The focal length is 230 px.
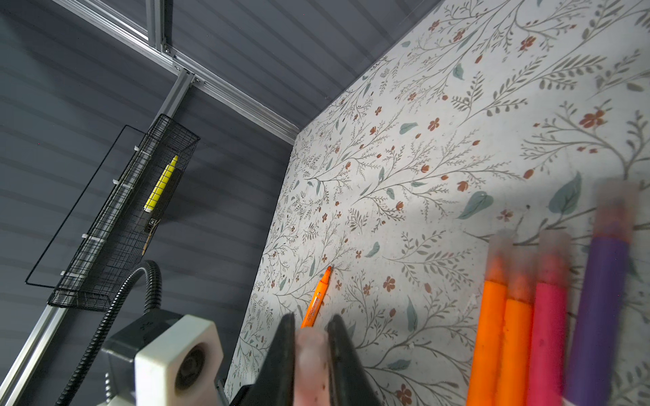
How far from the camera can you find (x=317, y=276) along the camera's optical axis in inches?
15.51

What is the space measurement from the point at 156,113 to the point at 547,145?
78.5cm

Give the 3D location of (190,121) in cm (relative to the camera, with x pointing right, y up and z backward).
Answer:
(-36.2, 21.3, -67.2)

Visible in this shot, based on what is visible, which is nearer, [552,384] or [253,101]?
[552,384]

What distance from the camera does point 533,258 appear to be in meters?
0.17

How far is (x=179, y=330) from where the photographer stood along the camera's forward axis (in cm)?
11.8

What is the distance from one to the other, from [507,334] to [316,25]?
0.58 m

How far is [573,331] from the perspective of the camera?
141 millimetres

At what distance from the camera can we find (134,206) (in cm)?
55.5

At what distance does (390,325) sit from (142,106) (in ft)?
2.45

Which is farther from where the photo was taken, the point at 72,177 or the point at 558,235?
the point at 72,177

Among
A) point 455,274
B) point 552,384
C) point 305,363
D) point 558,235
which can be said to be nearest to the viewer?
point 305,363

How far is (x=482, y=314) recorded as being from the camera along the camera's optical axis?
0.570 ft

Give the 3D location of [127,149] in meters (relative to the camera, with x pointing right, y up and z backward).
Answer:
(-0.468, 0.116, -0.575)

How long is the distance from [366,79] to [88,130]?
66.4cm

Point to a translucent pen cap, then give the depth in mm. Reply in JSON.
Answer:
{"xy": [311, 351], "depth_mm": 71}

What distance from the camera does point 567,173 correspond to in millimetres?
172

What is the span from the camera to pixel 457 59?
0.30 meters
